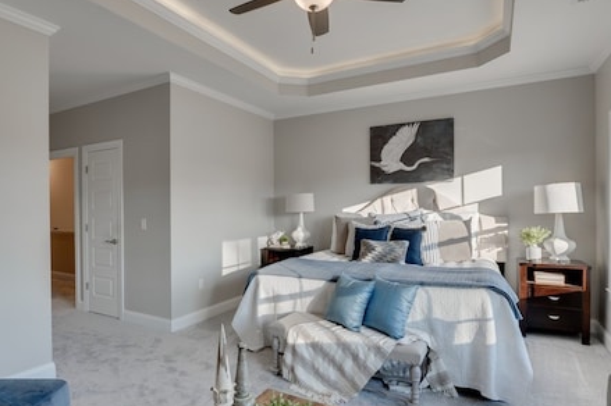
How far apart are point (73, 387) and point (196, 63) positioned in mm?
2918

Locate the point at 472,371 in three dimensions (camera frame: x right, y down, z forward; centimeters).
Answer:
(108, 111, 258)

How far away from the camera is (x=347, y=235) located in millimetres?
4701

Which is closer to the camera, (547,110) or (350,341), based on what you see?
(350,341)

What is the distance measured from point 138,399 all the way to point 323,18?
9.37 feet

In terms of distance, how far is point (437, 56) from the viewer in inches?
163

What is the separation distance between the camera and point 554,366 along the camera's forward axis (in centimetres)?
316

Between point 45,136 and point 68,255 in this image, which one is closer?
point 45,136

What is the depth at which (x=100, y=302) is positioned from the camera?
4485 mm

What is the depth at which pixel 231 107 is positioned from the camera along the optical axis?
4.91 meters

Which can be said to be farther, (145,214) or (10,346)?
(145,214)

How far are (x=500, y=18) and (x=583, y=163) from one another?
178 cm

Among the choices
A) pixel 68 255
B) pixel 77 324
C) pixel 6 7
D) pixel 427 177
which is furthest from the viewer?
pixel 68 255

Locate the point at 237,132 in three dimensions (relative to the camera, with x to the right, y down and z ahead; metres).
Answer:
(-0.91, -0.92, 5.01)

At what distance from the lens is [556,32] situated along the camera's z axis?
3.30m

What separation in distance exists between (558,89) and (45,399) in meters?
5.08

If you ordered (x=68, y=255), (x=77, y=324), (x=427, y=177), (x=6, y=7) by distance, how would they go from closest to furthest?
1. (x=6, y=7)
2. (x=77, y=324)
3. (x=427, y=177)
4. (x=68, y=255)

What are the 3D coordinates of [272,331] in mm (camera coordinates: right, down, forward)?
(-264, 988, 2915)

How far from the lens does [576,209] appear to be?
3.76 metres

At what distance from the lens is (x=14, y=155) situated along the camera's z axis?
2.61m

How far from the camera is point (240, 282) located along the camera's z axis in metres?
4.98

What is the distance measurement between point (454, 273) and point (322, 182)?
2.66 m

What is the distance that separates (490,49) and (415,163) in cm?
147
